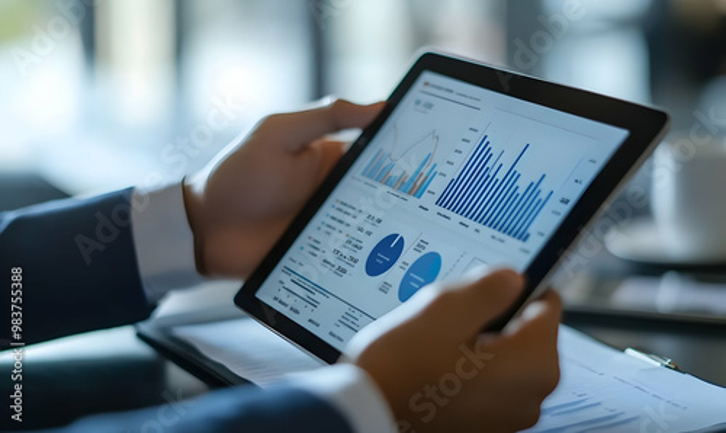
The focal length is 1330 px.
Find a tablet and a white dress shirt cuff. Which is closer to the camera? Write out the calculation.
Tablet: pixel (447, 198), depth ~ 72.8 cm
White dress shirt cuff: pixel (163, 241), depth ~ 85.7 cm
Depths: 72.8 < 85.7
Answer: tablet
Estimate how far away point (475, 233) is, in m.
0.70
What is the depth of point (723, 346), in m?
0.78
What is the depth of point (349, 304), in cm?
72.8
